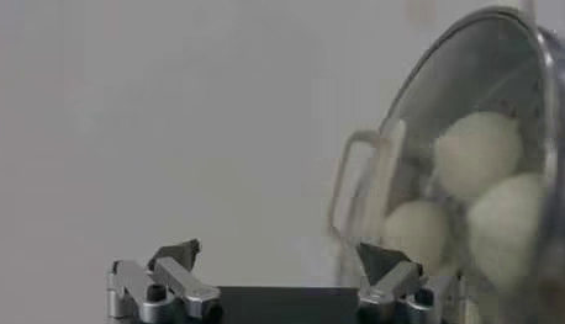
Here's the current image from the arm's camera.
(1) From this vantage point, how far off is point x=68, y=272? Tell me briefly.
Solution: Around 57.5 cm.
(2) Along the viewing direction, how far away is point x=336, y=105? Tell me briefly.
Solution: Maybe 66.0 cm.
(3) Camera-to-point x=183, y=134 range? Answer in a sentence.
Solution: It's roughly 62.8 cm from the lens.
